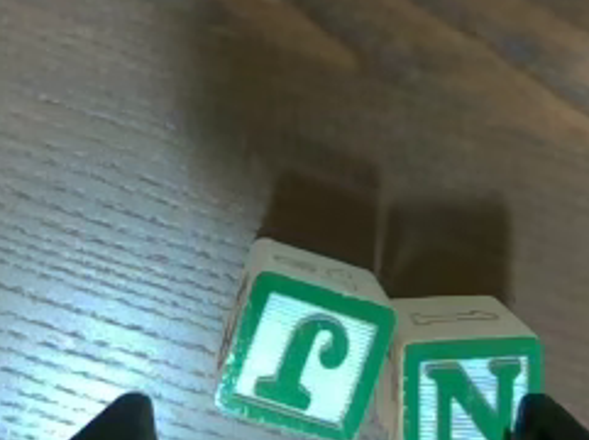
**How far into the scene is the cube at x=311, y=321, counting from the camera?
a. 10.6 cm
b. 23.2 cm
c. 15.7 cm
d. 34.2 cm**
c. 15.7 cm

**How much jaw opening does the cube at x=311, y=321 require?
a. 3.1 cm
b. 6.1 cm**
a. 3.1 cm

